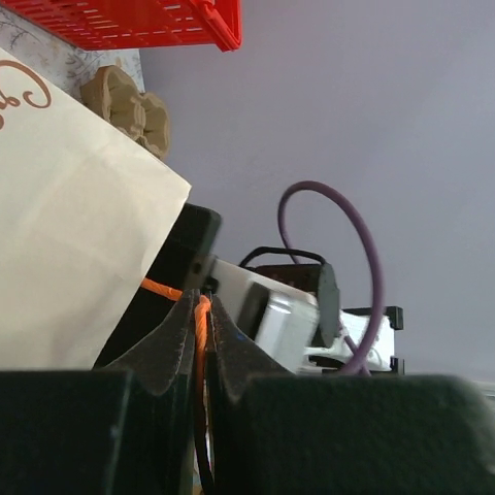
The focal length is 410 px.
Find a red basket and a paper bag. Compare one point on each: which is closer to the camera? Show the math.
Red basket: at (93, 25), depth ~ 50.9 cm
Paper bag: at (29, 216), depth ~ 14.5 cm
Compare the depths: 14.5 < 50.9
Closer: paper bag
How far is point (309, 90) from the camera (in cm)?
74.9
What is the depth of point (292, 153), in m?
0.796
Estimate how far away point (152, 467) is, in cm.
4.6
